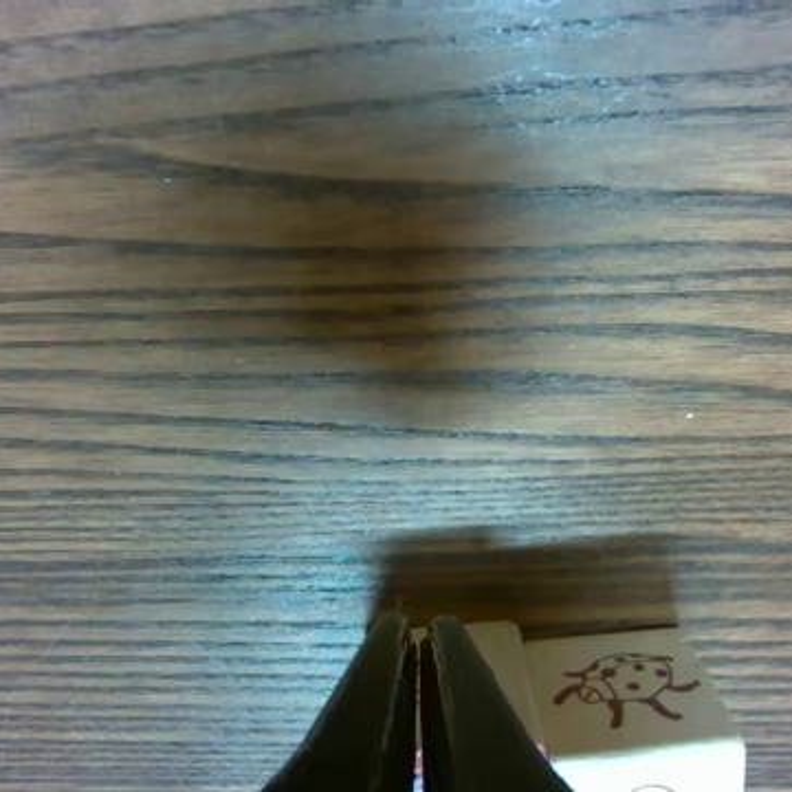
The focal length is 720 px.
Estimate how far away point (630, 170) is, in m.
0.111
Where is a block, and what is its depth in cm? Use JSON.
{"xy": [636, 724], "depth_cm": 11.3}
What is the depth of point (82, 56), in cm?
10.7
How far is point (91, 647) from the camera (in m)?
0.138
